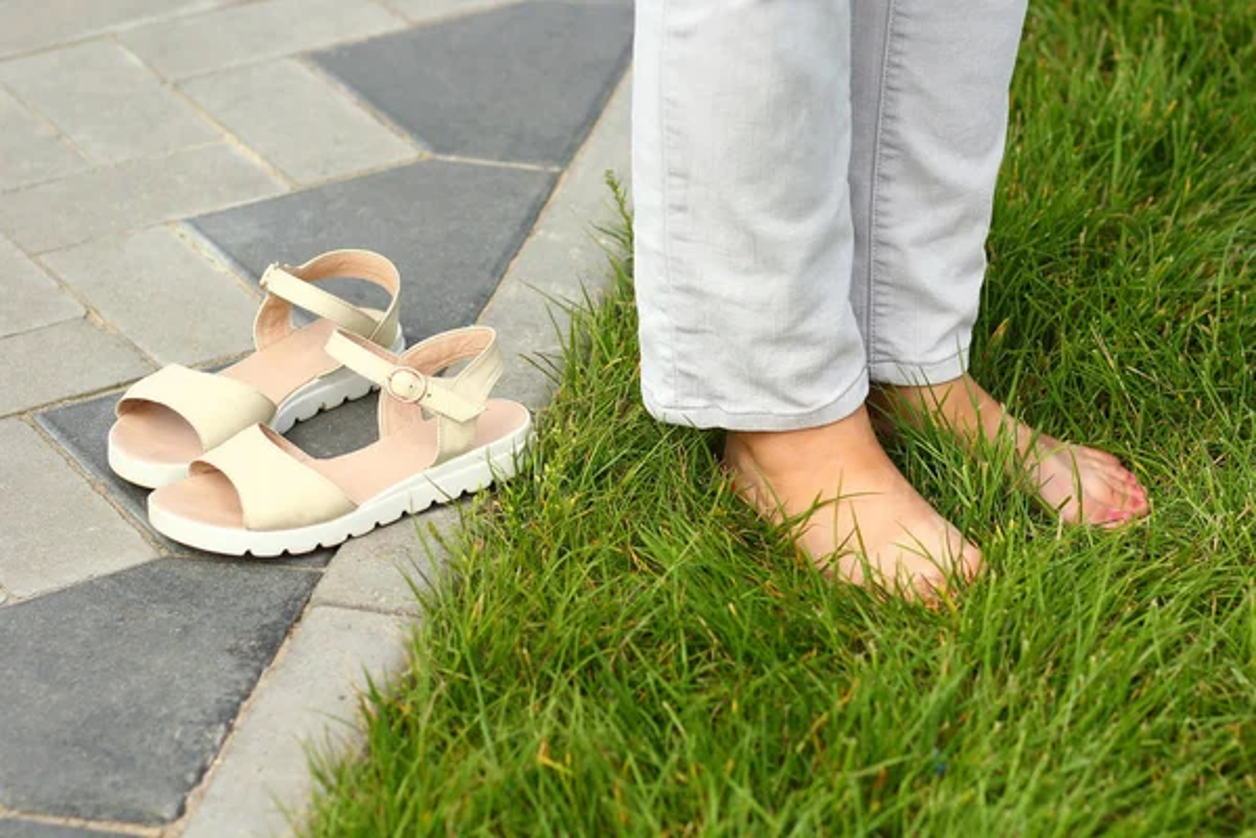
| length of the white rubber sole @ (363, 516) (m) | 0.23 |
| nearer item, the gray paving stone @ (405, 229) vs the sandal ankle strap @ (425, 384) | sandal ankle strap |
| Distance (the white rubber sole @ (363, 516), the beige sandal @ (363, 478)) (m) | 0.04 |
